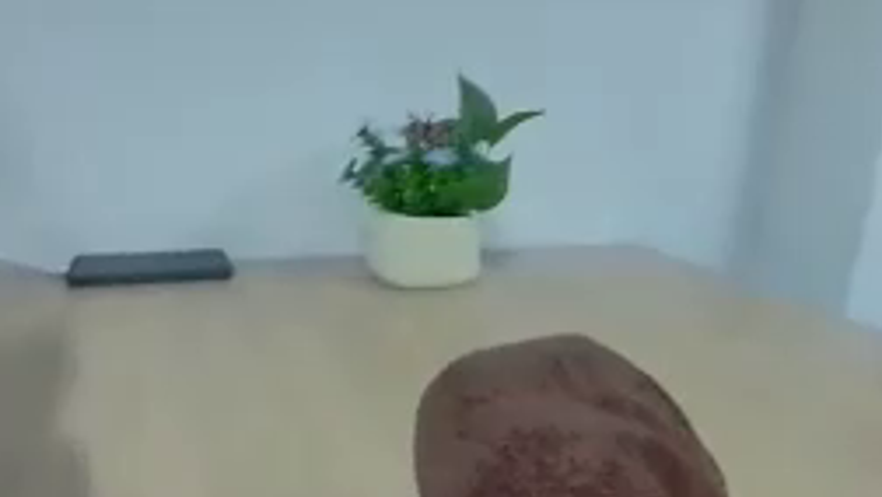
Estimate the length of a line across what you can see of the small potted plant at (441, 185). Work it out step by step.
Actual size ≈ 15.9 cm
Opposite edges: (357, 154), (495, 205)
Apparent size = √((495 − 357)² + (205 − 154)²) = 147 px
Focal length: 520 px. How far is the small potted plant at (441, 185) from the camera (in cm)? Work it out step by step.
Distance = focal length × actual size / apparent size = 520 × 15.9 / 147 = 56.2 cm
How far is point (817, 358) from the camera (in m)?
0.488
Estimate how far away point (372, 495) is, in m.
0.250
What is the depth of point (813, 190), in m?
1.125
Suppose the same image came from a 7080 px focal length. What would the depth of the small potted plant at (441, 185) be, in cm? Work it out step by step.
Distance = focal length × actual size / apparent size = 7080 × 15.9 / 147 = 765.8 cm
